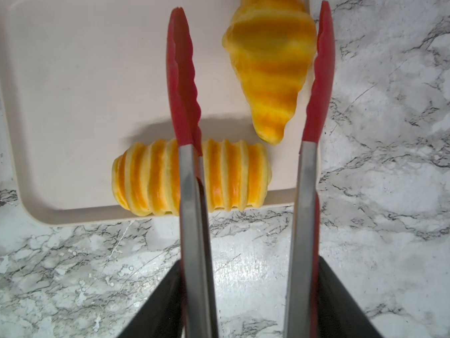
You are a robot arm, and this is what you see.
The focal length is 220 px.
Operator: In gripper coordinates, how is the smooth beige tray at pixel (74, 38) offset from the fingertips, in centimetres?
Robot: 17.5 left; 7.8 up; 18.1 forward
Operator: What's the straight-line gap from fingertip to the striped long roll at pixel (150, 180), in centimetres? Digits only.
Robot: 13.2
